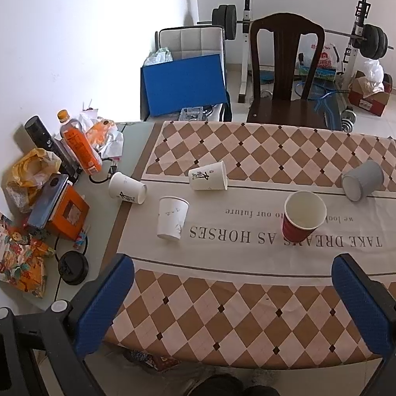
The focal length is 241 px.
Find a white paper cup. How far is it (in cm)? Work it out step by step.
Location: (208, 176)
Opposite edges: (189, 182), (226, 174)
Apparent span = sqrt((226 - 189)^2 + (182 - 174)^2) = 38 px
Physical span: about 9.6 cm
Distance from the camera = focal length * physical span / apparent span = 241 * 9.6 / 38 = 60.9 cm
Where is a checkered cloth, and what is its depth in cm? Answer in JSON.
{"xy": [269, 154], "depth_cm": 69.7}
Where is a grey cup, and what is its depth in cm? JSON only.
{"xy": [362, 180], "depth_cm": 54.0}
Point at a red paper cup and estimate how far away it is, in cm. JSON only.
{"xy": [302, 216], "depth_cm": 51.0}
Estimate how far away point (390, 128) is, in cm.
184.8
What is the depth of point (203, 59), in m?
1.181
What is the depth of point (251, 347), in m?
0.402
